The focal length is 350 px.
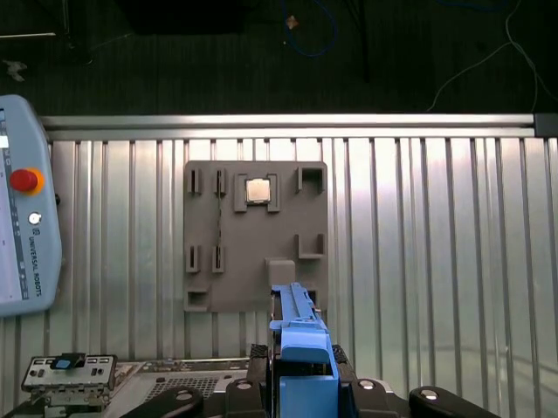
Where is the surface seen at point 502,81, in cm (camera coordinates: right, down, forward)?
(93.0, -53.0, 142.7)

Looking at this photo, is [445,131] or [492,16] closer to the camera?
[445,131]

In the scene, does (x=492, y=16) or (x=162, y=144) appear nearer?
(x=162, y=144)

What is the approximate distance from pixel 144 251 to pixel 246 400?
1.450 feet

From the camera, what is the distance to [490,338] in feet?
1.69

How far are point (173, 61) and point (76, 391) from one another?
1.28 m

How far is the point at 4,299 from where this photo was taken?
1.487 feet

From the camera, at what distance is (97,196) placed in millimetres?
501

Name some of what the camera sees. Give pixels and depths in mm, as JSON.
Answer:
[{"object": "disk", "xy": [300, 340], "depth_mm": 122}, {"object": "fixture block", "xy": [253, 252], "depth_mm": 495}, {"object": "teach pendant", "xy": [25, 226], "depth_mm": 455}, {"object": "small square chip", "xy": [257, 190], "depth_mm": 490}]

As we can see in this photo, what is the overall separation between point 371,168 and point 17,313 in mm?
534

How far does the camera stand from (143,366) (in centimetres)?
45.6

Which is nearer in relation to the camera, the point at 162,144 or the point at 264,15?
the point at 162,144

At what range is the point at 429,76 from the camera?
1.41m

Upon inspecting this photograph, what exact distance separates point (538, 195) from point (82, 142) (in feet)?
2.29

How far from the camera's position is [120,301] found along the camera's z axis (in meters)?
0.49

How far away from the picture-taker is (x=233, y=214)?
49.6 centimetres

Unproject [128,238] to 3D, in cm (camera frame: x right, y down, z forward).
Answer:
(-21.8, 4.3, 49.8)

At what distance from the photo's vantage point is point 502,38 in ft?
4.73
